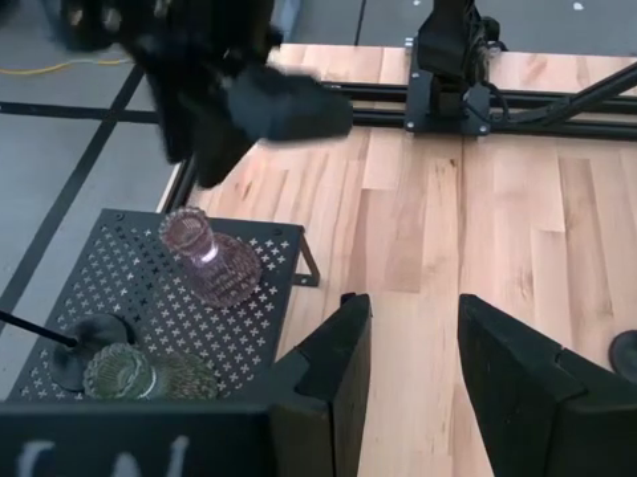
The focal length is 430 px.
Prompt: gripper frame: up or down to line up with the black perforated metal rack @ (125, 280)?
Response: down

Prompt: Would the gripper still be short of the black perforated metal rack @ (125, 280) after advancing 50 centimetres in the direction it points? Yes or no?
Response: no

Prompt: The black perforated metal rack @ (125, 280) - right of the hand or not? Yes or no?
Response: no

